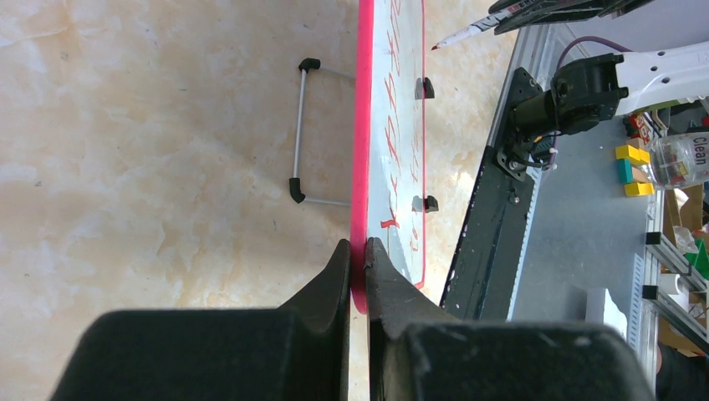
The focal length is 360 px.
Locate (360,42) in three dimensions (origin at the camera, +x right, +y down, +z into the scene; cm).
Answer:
(0.0, -6.9, 15.6)

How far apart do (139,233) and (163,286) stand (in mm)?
46

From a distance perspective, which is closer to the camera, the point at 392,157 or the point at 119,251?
the point at 392,157

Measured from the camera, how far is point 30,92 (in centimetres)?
26.2

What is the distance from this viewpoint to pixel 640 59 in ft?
1.432

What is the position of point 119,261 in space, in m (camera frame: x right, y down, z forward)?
(-0.185, 0.047, 0.276)

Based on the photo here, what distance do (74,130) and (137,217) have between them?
0.079m

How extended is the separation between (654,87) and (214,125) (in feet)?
1.641

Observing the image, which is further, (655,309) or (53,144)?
(655,309)

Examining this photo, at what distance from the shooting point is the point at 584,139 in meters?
0.703

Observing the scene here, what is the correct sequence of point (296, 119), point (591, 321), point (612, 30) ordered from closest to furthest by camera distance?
point (296, 119), point (591, 321), point (612, 30)

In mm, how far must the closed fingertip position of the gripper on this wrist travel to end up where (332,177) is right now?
245

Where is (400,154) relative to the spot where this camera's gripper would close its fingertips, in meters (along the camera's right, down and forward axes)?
(0.027, -0.049, 0.089)

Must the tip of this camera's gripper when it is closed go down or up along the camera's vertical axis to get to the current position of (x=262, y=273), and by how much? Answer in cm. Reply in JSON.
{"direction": "down", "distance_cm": 4.8}

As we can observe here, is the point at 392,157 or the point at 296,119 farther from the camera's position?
the point at 296,119

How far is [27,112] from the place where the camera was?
0.259m

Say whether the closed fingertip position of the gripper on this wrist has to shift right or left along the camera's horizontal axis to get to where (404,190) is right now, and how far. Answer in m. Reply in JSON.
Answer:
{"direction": "right", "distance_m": 0.030}

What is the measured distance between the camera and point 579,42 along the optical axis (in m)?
0.749

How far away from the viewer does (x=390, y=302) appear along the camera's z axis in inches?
3.34

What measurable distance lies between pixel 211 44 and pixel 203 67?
25 millimetres

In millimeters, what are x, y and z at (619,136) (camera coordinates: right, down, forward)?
(574, -142, 793)

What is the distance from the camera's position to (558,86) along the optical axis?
0.484 meters

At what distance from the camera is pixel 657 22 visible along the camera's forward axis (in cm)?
66.4

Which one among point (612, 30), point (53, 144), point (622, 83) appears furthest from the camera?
point (612, 30)

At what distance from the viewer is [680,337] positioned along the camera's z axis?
2.692 ft

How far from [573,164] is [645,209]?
11.97 inches

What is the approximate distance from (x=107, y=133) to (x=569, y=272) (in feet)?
2.184
